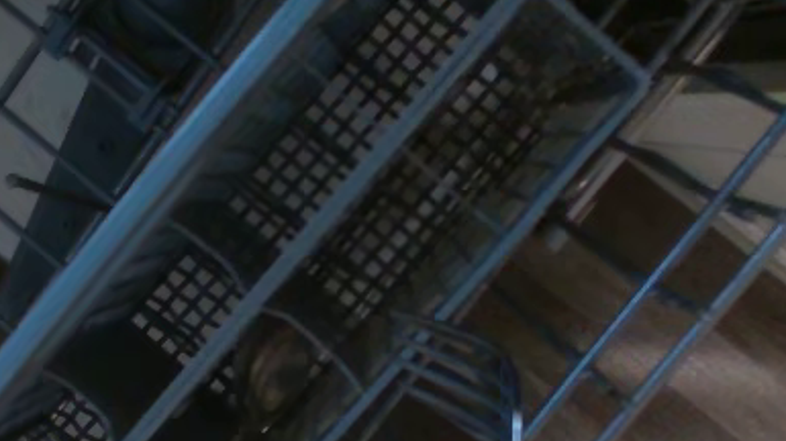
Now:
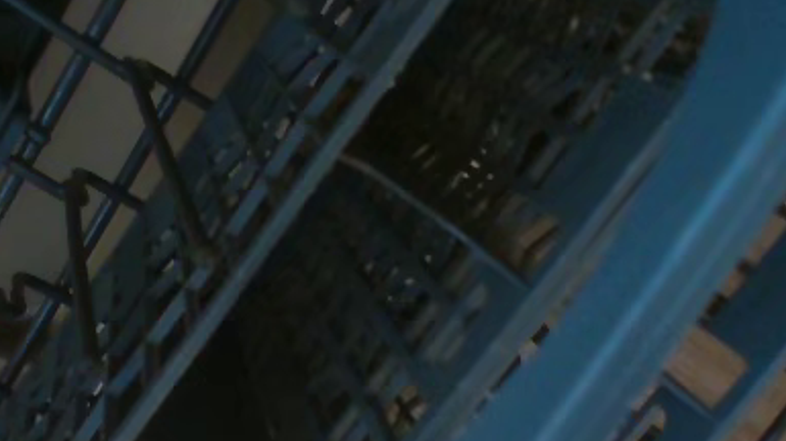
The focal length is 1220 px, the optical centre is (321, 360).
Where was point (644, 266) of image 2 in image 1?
out of view
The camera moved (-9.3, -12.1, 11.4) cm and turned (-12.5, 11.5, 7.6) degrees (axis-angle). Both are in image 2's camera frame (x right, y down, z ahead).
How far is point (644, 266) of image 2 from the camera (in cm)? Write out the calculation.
Same point in image 1: out of view, so can't triangulate
Depth by eye ≈ 11.2 cm
